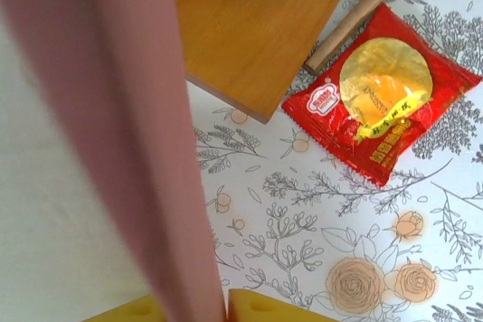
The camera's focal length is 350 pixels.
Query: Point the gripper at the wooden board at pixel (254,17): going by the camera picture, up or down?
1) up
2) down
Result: 1
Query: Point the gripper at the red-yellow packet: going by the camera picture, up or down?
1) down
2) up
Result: 2
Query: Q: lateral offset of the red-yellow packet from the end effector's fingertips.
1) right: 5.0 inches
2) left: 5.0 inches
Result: 1
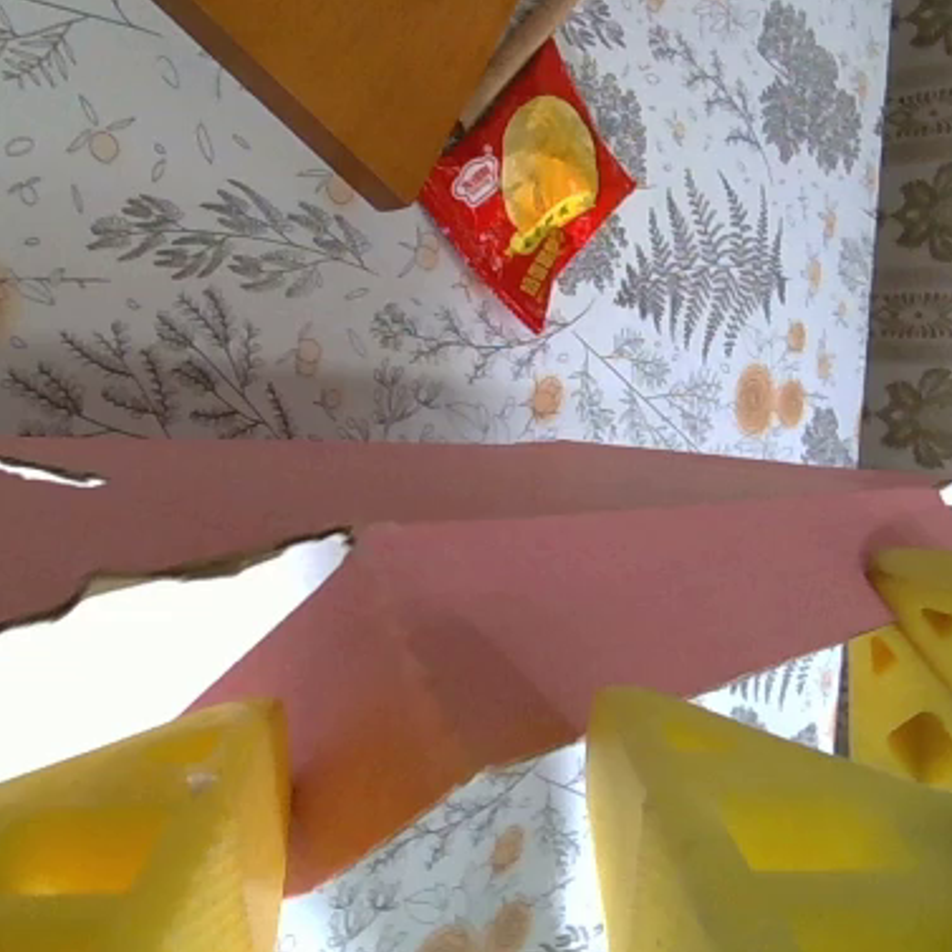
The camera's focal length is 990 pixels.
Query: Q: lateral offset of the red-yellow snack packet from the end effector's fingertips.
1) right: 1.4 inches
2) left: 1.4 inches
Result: 1
